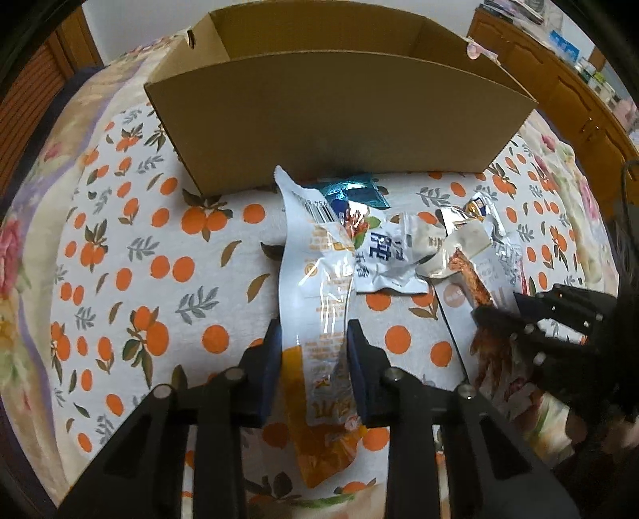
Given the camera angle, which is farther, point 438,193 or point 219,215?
point 438,193

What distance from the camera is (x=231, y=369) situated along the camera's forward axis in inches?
3.17

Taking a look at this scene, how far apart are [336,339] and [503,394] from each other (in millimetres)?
169

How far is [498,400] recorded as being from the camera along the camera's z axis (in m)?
0.141

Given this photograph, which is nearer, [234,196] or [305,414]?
[305,414]

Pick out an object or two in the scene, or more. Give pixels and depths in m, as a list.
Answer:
- cardboard box (340,116): 0.141 m
- orange-and-white snack pouch (316,319): 0.115 m
- orange-print cloth (132,280): 0.171 m
- teal sachet (356,192): 0.193 m

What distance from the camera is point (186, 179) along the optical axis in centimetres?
20.7

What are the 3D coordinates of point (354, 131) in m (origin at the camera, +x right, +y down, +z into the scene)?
(0.027, -0.097, 0.158)

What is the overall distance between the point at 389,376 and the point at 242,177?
0.583ft

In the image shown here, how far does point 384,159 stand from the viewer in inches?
7.69

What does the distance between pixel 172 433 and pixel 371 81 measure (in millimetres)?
190

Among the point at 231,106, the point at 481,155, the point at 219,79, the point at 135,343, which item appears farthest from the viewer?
the point at 481,155

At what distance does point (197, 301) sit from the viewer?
0.169 m

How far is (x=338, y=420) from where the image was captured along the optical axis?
103mm

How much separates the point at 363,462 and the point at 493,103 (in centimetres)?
29.6

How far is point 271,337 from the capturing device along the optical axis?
4.09 inches

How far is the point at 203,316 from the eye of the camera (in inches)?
6.55

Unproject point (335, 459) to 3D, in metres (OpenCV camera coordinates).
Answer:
(0.009, 0.099, 0.097)
